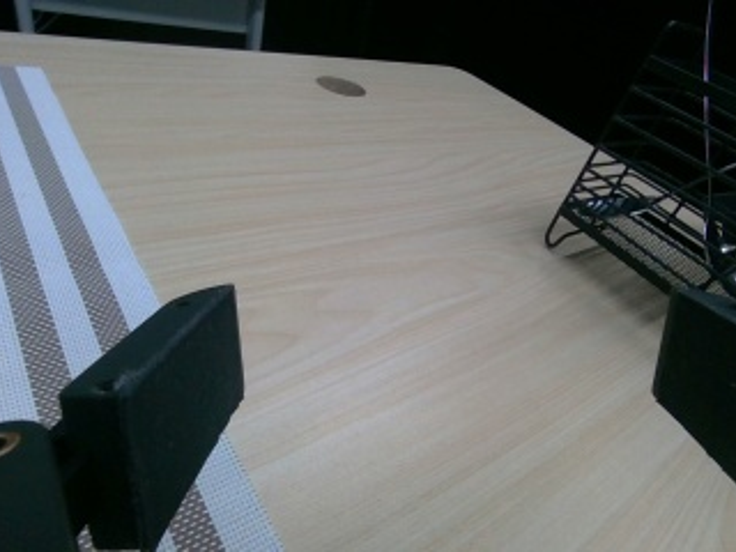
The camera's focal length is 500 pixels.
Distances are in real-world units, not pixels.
**Give me the direct distance from the spot at x=608, y=408 to the spot at x=212, y=33. Reply in plain English.**
About 250.5 centimeters.

**How far off is the spot at x=523, y=219 from whoever took this picture? Reply in plain English.**
The camera is 36.1 centimeters from the spot at x=523, y=219.

**From the camera, how far is the spot at x=47, y=405? Reply in plain English.**
Around 17.0 centimeters.

**Could you estimate how far the spot at x=152, y=217 is from the camera? Reply in plain English.**
Its depth is about 26.2 centimeters.

**Taking depth into account, what's the distance between the spot at x=47, y=405 and the spot at x=629, y=438? Reply in plain English.**
That's roughly 23.0 centimeters.

